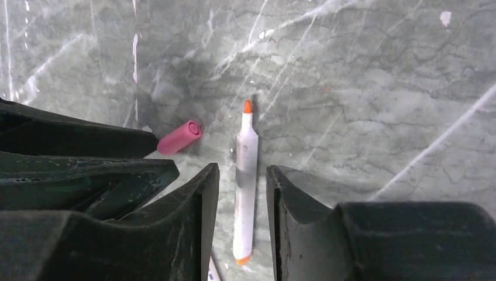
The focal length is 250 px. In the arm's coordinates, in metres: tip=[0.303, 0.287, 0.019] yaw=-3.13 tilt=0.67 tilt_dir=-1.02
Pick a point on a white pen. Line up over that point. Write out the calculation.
White pen: at (245, 175)
Going straight down, the gripper lands at: (246, 168)
Error right in the image ~ -0.001 m
Error up in the image ~ -0.005 m
Image right, in the arm's axes = (cos(yaw), sin(yaw)) = (cos(-3.13), sin(-3.13)) = (-1.000, -0.012)
Image up, in the arm's axes = (-sin(yaw), cos(yaw)) = (0.012, -1.000)
Move = error right * image right + error up * image up = -0.001 * (-1.000, -0.012) + (-0.005) * (0.012, -1.000) = (0.001, 0.005) m
New position = tip + move = (0.303, 0.287) + (0.001, 0.005) = (0.304, 0.292) m
Length of the move = sqrt(0.001**2 + 0.005**2) = 0.005 m
Lined up before moving (within 0.02 m)? 0.005 < 0.02, so yes
